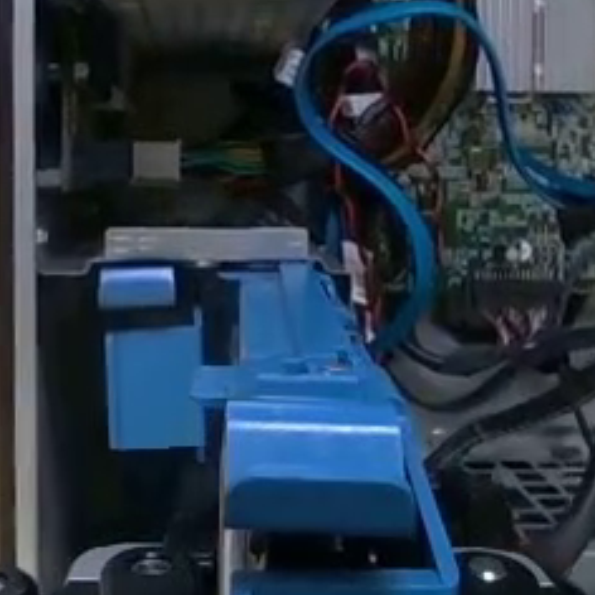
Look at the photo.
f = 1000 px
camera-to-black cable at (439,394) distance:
0.366 m
